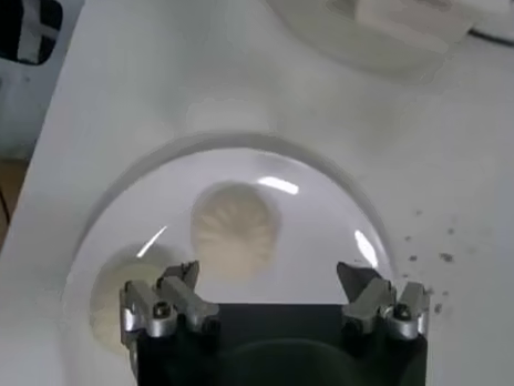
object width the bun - 86 millimetres
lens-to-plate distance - 369 millimetres
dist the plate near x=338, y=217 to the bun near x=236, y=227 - 104 millimetres
